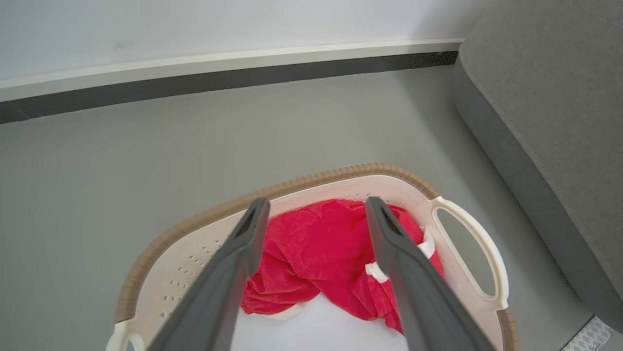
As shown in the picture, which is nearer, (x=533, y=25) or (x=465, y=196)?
(x=533, y=25)

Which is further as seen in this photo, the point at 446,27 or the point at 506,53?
the point at 446,27

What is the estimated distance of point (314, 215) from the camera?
0.818ft

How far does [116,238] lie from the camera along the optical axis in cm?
30.2

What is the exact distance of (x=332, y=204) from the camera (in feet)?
0.84

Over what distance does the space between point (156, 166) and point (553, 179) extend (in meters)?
0.58

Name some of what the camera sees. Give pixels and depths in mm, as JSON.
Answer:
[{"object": "dark baseboard", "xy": [219, 81], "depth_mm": 425}, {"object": "basket", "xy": [292, 183], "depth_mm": 231}, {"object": "clothing", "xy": [321, 244], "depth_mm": 244}]

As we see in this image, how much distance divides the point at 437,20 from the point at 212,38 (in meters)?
0.46

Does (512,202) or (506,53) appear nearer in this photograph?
(506,53)

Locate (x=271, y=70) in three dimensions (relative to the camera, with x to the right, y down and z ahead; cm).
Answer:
(-7.6, -22.0, 44.8)

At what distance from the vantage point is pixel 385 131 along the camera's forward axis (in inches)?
18.89

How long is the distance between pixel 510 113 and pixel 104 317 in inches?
24.37

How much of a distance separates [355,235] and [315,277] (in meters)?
0.06

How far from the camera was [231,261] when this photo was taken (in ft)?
0.24

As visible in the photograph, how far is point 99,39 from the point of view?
1.001 ft

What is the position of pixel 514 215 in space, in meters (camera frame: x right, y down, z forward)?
(0.388, 0.056, 0.444)

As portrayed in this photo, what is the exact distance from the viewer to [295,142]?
1.387 ft

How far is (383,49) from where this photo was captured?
494mm
